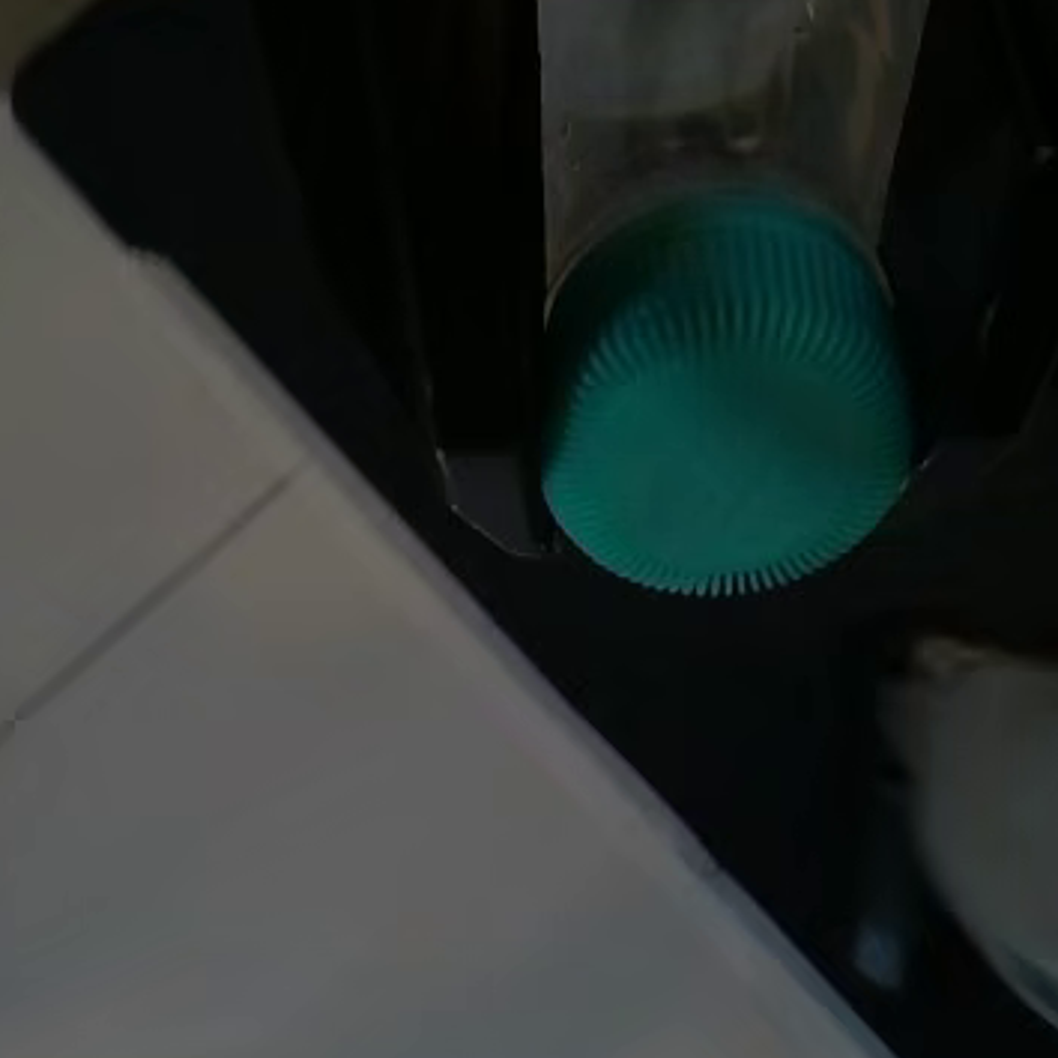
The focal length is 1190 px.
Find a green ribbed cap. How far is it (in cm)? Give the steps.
Location: (724, 440)
Endpoints: (727, 195), (727, 590)
Size in the image = 590 - 195 = 395 px
Actual size ≈ 2.9 cm
Depth = focal length * actual size / size in the image = 1190 * 2.9 / 395 = 8.7 cm
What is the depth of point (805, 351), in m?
0.079
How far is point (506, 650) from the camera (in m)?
0.606
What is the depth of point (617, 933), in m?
0.545
